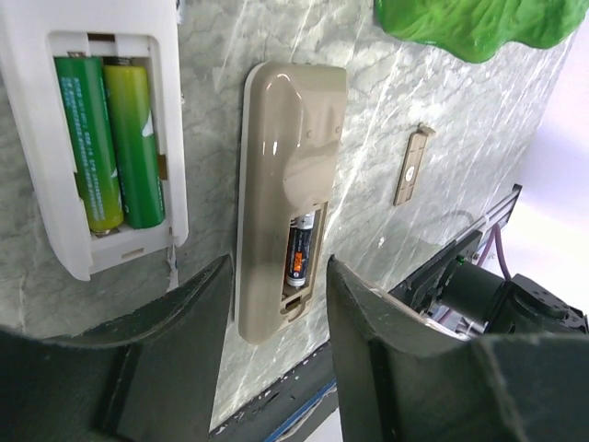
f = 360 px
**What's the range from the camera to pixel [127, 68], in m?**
around 0.085 m

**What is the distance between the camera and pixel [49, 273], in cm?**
around 11.0 cm

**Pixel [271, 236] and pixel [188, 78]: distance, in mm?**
around 66 mm

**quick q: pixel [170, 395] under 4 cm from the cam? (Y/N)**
N

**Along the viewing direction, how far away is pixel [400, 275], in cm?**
around 35.3 cm

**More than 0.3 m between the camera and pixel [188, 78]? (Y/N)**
N

